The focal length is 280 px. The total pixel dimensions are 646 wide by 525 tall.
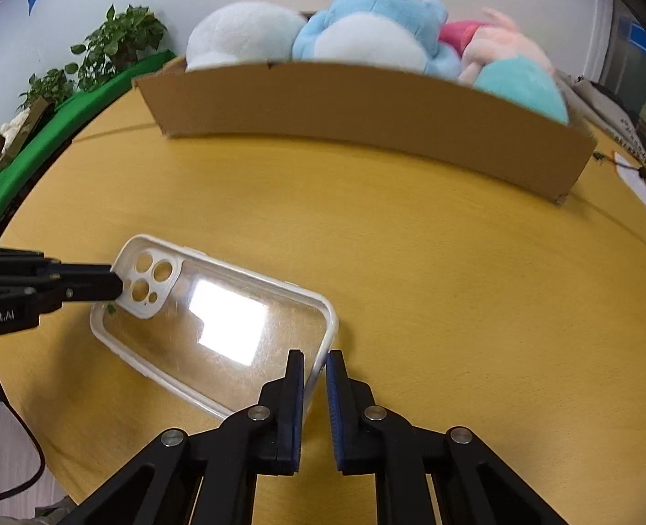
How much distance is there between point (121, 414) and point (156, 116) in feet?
0.917

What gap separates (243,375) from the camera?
0.135 meters

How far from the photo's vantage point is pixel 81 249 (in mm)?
207

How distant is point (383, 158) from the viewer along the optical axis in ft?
0.721

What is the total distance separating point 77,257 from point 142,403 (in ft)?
0.589

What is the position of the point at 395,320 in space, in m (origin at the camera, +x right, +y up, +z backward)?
(0.040, -0.031, -0.147)

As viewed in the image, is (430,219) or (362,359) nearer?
(362,359)

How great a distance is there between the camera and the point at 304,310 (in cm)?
15.1

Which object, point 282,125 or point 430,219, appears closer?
point 430,219

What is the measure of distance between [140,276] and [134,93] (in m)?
0.612

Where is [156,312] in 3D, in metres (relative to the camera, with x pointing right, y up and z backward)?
(-0.102, -0.029, -0.149)

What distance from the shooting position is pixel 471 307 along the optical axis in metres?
0.147

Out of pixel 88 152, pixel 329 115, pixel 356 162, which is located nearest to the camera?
pixel 329 115

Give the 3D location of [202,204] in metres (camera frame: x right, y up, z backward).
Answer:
(-0.097, 0.049, -0.212)

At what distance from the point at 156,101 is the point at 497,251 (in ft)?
1.071

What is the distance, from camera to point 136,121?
0.342 metres

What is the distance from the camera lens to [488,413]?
113mm

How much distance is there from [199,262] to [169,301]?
0.109 feet

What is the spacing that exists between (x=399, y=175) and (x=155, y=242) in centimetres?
18.5

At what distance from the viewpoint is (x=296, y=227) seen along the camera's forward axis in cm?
18.8

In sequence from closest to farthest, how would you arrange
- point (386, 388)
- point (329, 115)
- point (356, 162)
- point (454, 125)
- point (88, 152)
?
point (386, 388) < point (454, 125) < point (329, 115) < point (356, 162) < point (88, 152)

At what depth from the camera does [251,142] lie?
251mm
